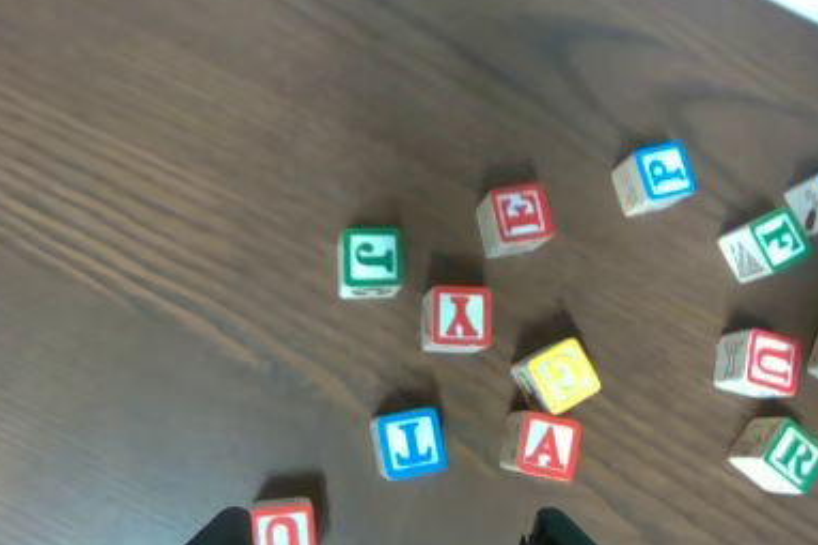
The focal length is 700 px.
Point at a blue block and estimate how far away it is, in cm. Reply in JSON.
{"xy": [411, 447], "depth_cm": 33.7}
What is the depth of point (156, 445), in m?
0.350
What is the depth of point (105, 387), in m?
0.352
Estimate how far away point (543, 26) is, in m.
0.421
